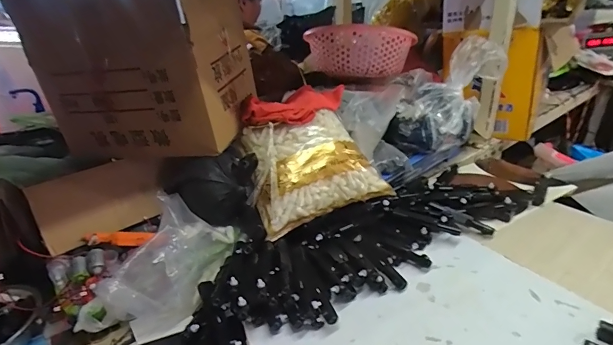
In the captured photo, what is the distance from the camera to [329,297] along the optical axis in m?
0.566

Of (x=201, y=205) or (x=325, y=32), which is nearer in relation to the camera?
(x=201, y=205)

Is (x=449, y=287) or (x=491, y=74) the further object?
(x=491, y=74)

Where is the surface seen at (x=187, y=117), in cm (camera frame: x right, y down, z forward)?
(-18.7, -8.6, 59.8)

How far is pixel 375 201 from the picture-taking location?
69.4 centimetres

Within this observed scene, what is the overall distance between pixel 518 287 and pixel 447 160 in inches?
16.29

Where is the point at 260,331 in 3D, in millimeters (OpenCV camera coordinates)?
(-64, 222, 534)

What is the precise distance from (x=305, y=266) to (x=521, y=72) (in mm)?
789

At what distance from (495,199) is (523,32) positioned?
46.8 cm

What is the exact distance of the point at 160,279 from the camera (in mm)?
558

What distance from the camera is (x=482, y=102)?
980 millimetres

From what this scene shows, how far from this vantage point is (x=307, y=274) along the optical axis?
553mm

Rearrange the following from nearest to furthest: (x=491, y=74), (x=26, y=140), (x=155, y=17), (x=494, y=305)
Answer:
1. (x=494, y=305)
2. (x=155, y=17)
3. (x=26, y=140)
4. (x=491, y=74)

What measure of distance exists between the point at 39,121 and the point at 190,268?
455 millimetres

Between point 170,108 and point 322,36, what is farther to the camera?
point 322,36

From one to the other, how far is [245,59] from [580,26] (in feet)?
5.289

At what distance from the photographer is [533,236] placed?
2.251 ft

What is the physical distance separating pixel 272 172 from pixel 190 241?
17.0 centimetres

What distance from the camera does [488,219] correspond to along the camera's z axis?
724 millimetres

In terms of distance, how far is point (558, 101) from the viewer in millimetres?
1320

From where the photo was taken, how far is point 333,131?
0.693 metres

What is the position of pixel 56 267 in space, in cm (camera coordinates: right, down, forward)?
(-37.2, 14.0, 56.8)

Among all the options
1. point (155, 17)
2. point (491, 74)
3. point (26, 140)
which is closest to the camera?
point (155, 17)
